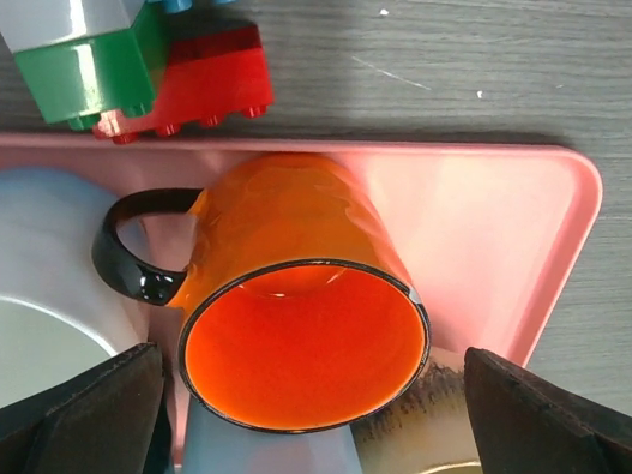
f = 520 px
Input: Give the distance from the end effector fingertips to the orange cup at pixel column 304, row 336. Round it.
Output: Estimated at 9 cm.
